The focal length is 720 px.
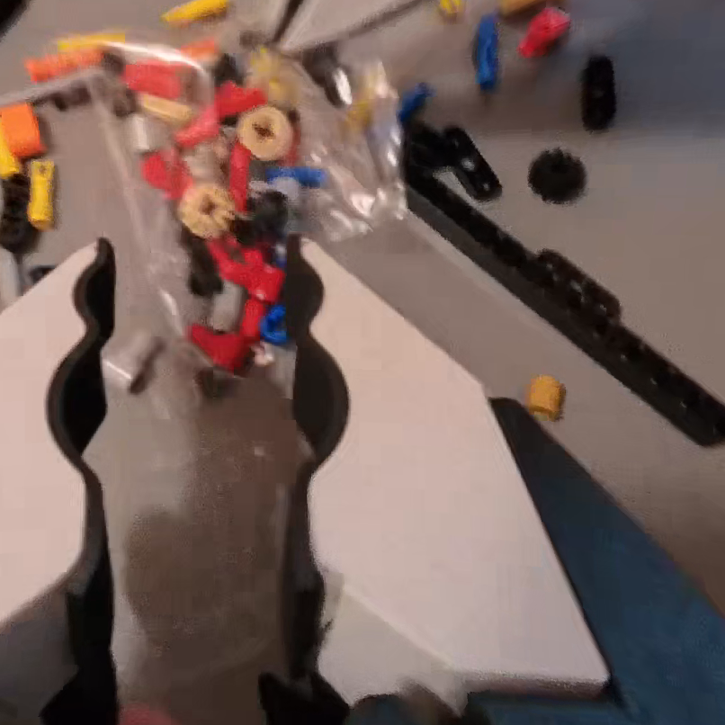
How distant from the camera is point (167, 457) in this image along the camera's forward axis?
6.50 inches

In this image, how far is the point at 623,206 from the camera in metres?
0.212

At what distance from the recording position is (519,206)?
0.206m

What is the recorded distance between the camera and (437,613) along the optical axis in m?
0.072

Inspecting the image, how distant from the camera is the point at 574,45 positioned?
22.9cm

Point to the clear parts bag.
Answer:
(232, 171)
